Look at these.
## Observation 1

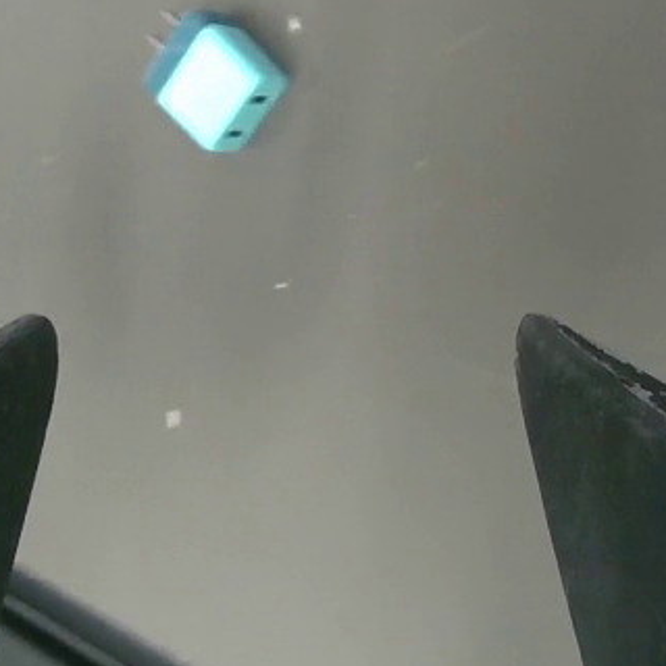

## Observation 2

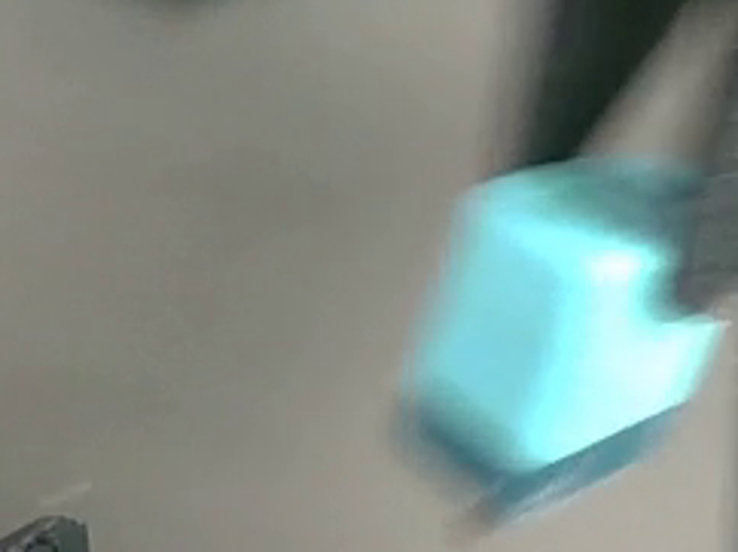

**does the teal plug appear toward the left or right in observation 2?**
Right.

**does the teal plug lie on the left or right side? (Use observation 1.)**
Left.

